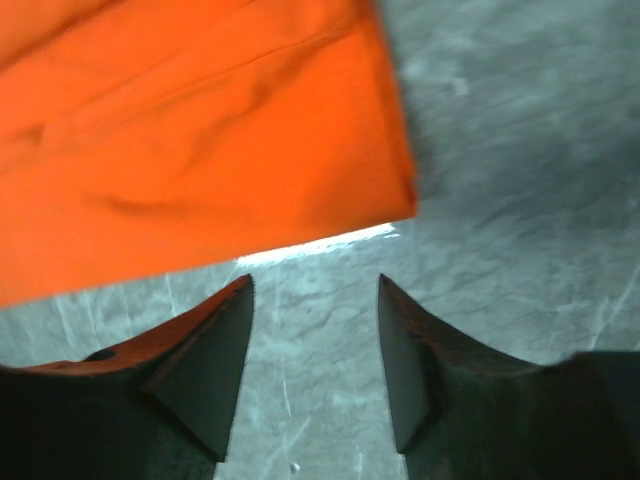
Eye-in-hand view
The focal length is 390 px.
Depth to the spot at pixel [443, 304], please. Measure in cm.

19.1cm.

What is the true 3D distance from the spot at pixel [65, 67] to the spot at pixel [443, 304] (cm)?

22.6cm.

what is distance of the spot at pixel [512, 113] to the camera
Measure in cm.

15.0cm.

